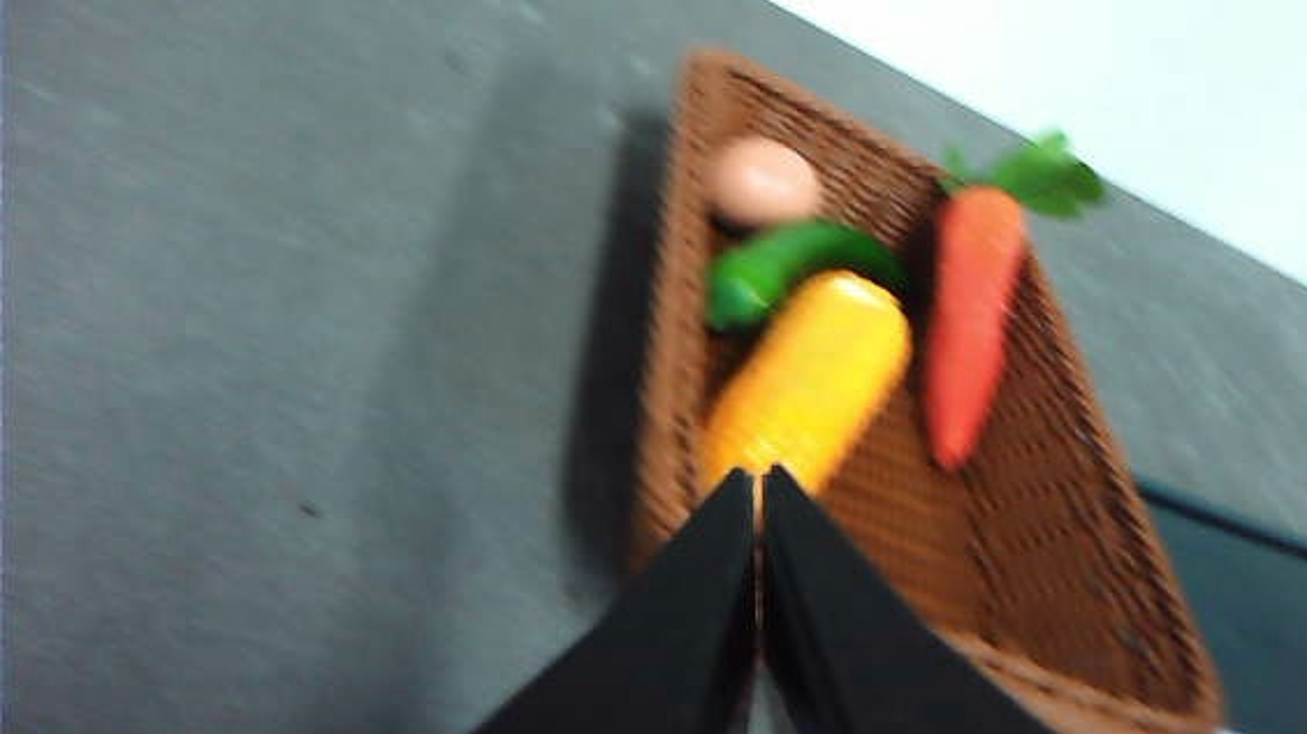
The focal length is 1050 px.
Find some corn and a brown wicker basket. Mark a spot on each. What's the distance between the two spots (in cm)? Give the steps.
Corn: at (809, 376), depth ≈ 34.2 cm
Brown wicker basket: at (1055, 575), depth ≈ 37.0 cm
Gap across the image ≈ 11.4 cm
Depth gap = 37.0 - 34.2 = 2.8 cm
Total distance = sqrt(gap across the image^2 + depth gap^2) = sqrt(11.4^2 + 2.8^2) = 11.7 cm
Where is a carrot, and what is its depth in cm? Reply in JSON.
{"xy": [972, 318], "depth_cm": 45.2}
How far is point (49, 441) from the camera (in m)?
0.251
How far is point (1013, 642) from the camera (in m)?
0.360
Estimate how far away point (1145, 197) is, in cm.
94.0
